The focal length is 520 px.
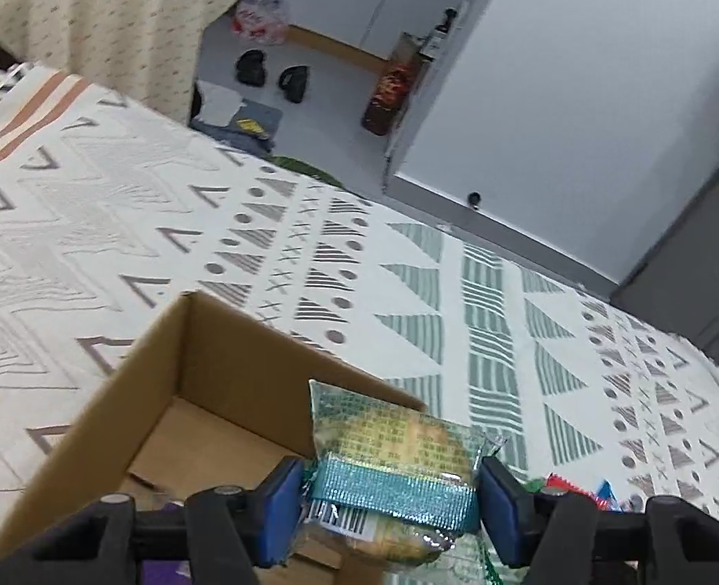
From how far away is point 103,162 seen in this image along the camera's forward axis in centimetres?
49.0

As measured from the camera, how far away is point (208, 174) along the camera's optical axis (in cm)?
54.4

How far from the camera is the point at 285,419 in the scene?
1.003 feet

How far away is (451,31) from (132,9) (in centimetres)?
113.3

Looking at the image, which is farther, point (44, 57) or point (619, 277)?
point (619, 277)

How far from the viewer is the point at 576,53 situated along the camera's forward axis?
122.5cm

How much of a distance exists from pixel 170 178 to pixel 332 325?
0.805ft

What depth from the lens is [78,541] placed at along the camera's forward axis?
7.8 centimetres

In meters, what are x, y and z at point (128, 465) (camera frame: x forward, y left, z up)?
(0.268, 0.137, -0.098)

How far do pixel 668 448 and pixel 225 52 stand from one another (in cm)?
211.6

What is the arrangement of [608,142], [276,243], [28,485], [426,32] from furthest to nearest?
[426,32], [608,142], [276,243], [28,485]

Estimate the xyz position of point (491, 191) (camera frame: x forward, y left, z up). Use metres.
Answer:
(1.546, -0.403, 0.319)

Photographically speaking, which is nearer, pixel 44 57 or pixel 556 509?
pixel 556 509

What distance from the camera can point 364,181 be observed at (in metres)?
1.597

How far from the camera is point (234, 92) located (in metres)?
1.690

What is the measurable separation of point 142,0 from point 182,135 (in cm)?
26.3

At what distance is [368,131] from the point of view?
1.855 m

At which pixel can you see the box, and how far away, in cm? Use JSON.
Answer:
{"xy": [204, 380], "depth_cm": 30.7}

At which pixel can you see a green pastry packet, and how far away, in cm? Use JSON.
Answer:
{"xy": [397, 457], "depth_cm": 13.7}
